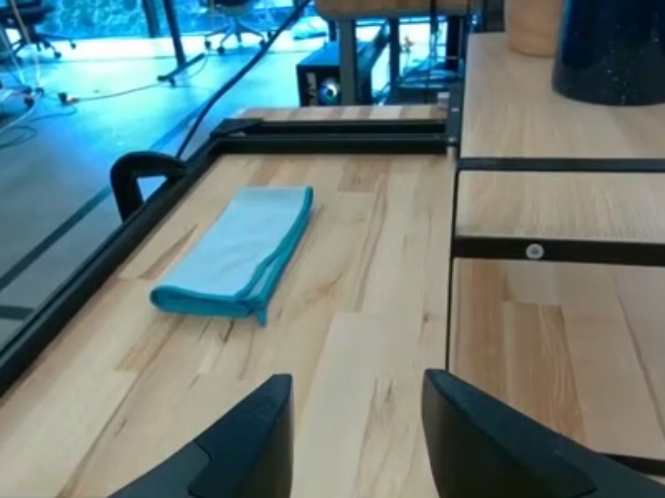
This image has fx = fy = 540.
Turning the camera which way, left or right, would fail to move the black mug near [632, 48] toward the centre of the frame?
left
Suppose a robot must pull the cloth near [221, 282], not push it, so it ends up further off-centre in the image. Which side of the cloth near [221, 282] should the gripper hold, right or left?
left
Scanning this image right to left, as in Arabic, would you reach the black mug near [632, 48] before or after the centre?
before
